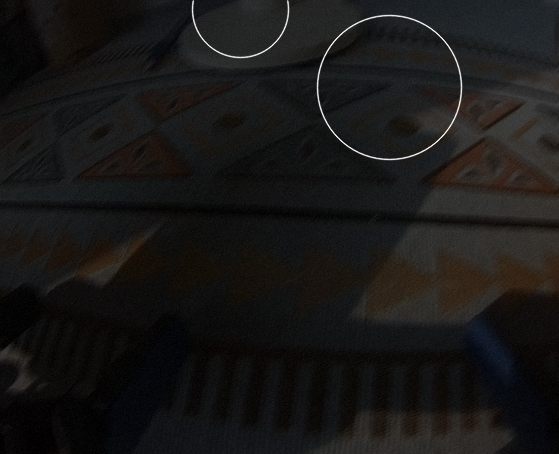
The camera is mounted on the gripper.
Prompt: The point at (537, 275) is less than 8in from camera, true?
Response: Yes

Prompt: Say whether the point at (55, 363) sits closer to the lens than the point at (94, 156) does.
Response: Yes

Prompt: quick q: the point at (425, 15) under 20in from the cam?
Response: Yes

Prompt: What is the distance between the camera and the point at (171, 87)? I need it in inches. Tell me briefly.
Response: Roughly 8.9in.

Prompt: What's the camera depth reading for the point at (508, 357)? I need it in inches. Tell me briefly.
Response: Roughly 2.7in.

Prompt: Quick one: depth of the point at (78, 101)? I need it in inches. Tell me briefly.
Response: 9.7in.

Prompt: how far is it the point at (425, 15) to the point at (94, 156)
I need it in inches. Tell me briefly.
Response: About 12.6in, straight-line.

